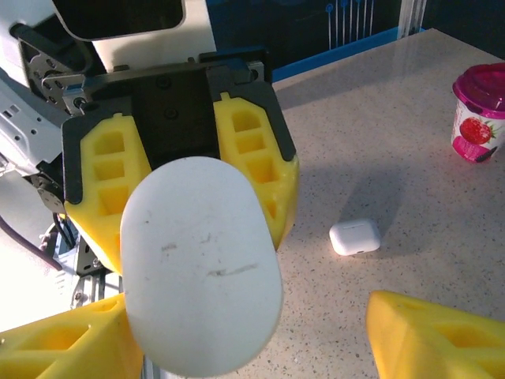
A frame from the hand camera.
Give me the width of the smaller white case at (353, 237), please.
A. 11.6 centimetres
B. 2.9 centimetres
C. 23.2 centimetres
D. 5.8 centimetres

D. 5.8 centimetres

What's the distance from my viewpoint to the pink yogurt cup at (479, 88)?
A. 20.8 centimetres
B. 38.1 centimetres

B. 38.1 centimetres

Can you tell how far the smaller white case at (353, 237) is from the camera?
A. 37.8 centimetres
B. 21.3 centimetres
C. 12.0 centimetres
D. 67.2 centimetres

A. 37.8 centimetres

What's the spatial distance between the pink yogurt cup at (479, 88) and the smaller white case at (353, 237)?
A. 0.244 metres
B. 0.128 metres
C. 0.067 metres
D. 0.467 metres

A. 0.244 metres

